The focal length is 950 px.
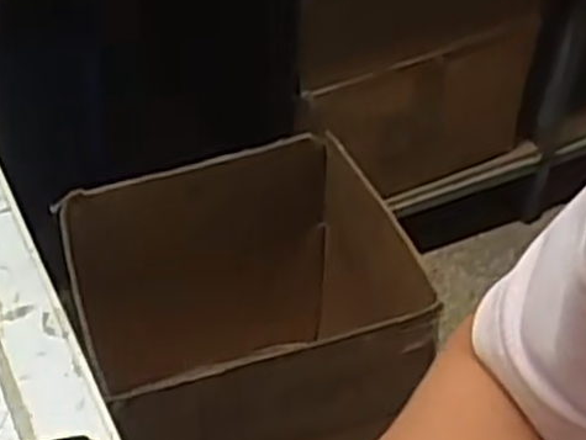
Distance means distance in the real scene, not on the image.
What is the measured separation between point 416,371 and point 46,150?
0.578 metres

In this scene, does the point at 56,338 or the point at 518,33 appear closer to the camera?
the point at 56,338

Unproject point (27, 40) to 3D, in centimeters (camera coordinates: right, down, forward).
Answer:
(-29.8, -20.3, 106.4)

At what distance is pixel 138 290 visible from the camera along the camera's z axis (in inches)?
50.64

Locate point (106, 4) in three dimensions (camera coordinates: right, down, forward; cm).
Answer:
(-20.7, -23.9, 106.3)

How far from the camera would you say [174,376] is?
142.5cm

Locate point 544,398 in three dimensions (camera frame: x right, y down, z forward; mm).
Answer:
(87, 62, 334)

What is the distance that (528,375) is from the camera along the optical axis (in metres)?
0.335

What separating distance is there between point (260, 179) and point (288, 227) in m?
0.125

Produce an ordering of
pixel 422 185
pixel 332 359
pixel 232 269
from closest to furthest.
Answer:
1. pixel 332 359
2. pixel 232 269
3. pixel 422 185

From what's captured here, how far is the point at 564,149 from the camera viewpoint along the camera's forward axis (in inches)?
65.49

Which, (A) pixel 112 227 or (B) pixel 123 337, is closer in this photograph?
(A) pixel 112 227

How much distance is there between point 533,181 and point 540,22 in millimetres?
329

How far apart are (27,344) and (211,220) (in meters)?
0.687

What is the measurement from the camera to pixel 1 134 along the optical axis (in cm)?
121.2

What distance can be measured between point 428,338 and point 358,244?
0.617ft

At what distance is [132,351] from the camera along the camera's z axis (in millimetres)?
1358

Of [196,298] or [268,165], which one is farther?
[196,298]

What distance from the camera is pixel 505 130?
1.553 m

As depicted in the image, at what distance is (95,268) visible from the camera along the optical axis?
121.7cm

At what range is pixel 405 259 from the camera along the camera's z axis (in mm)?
1137

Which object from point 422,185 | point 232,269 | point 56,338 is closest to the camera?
point 56,338

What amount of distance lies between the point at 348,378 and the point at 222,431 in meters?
0.150
